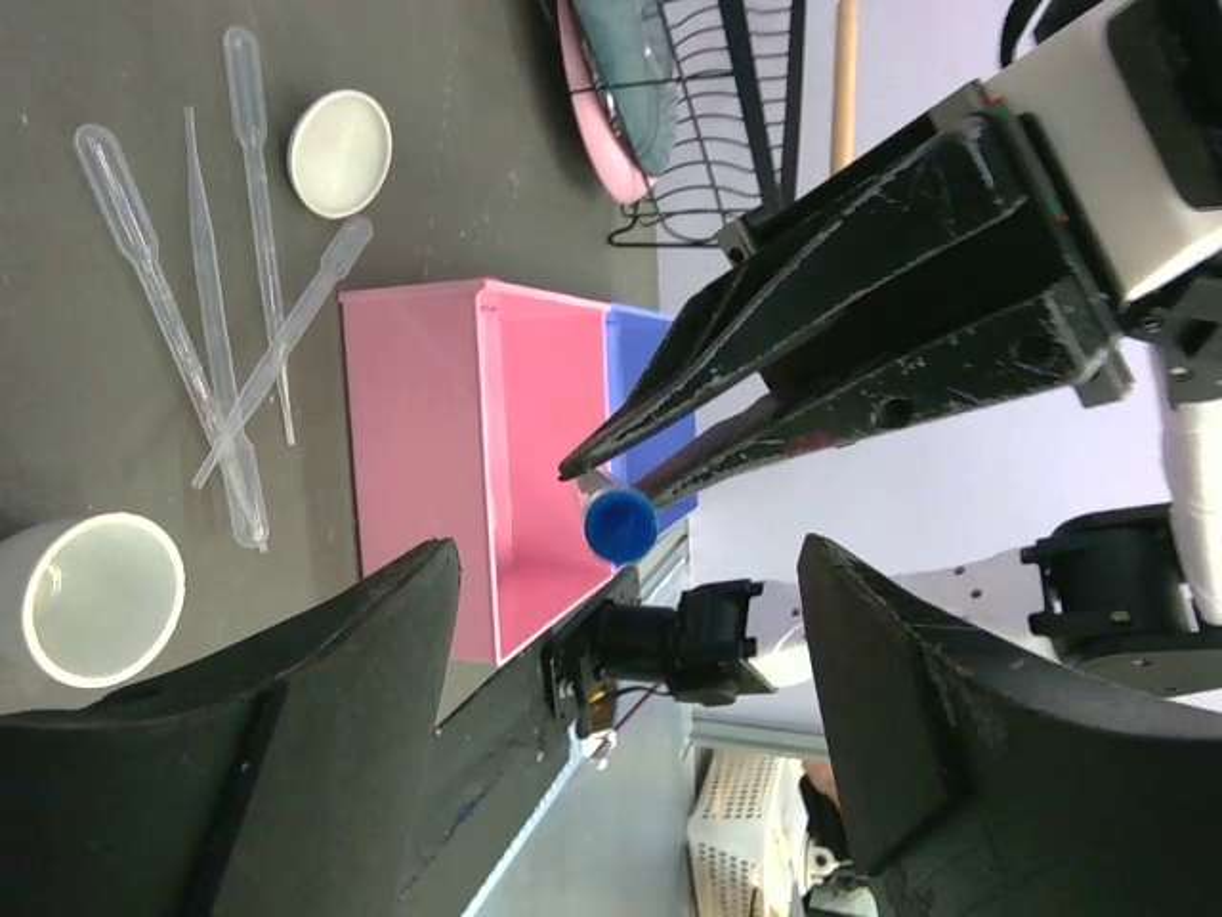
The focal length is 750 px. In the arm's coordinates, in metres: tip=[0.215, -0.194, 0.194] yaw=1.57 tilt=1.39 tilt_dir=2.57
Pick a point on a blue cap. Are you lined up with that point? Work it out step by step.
Blue cap: at (621, 516)
Going straight down, the gripper lands at: (90, 550)
Gap right in the image ≈ -0.017 m (measured parallel to the ground, though from here the point appears right of the landing spot)
Gap up in the image ≈ 0.008 m
Image right, in the arm's axes = (cos(yaw), sin(yaw)) = (cos(1.57), sin(1.57)) = (0.001, 1.000)
Image up, in the arm's axes = (-sin(yaw), cos(yaw)) = (-1.000, 0.001)
Move = gap right × image right + gap up × image up = -0.017 × (0.001, 1.000) + 0.008 × (-1.000, 0.001) = (-0.008, -0.017) m
Target = tip + move = (0.215, -0.194) + (-0.008, -0.017) = (0.207, -0.211) m
Distance to move = √((-0.008)² + (-0.017)²) = 0.019 m
Lined up (within 0.02 m)? 0.019 < 0.02, so yes
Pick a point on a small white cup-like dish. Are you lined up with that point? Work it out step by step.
Small white cup-like dish: at (340, 144)
Going straight down, the gripper lands at: (90, 550)
Gap right in the image ≈ 0.100 m
Gap up in the image ≈ 0.170 m
Image right, in the arm's axes = (cos(yaw), sin(yaw)) = (cos(1.57), sin(1.57)) = (0.001, 1.000)
Image up, in the arm's axes = (-sin(yaw), cos(yaw)) = (-1.000, 0.001)
Move = gap right × image right + gap up × image up = 0.100 × (0.001, 1.000) + 0.170 × (-1.000, 0.001) = (-0.170, 0.100) m
Target = tip + move = (0.215, -0.194) + (-0.170, 0.100) = (0.045, -0.094) m
Distance to move = √((-0.170)² + 0.100²) = 0.197 m
Lined up (within 0.02 m)? 0.197 ≥ 0.02, so no
